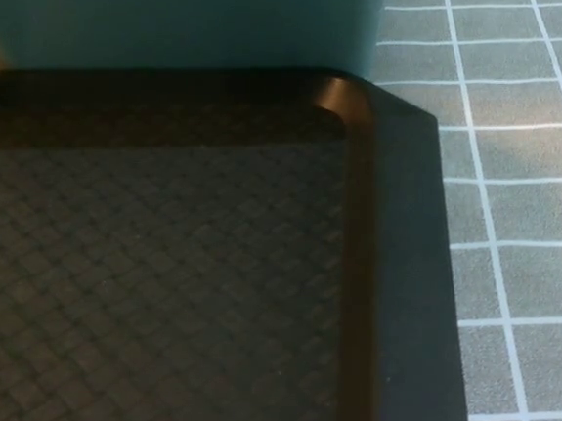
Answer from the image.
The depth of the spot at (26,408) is 30.7 cm.
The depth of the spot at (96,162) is 41.0 cm.
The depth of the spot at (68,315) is 33.9 cm.
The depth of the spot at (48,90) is 44.2 cm.
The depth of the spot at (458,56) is 46.7 cm.
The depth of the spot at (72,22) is 42.3 cm.
